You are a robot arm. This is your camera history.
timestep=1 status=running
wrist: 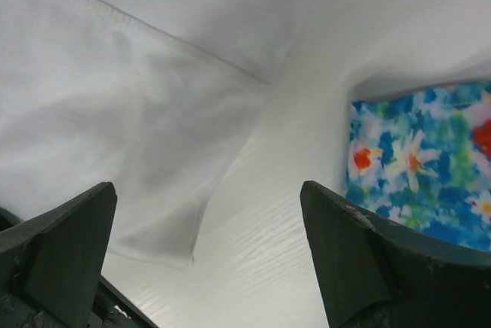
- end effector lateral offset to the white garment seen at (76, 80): 7.9 cm left
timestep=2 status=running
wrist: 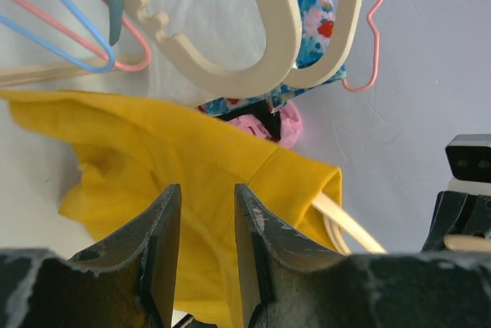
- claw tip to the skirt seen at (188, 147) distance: 9.4 cm
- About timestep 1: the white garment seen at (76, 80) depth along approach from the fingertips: 7.6 cm
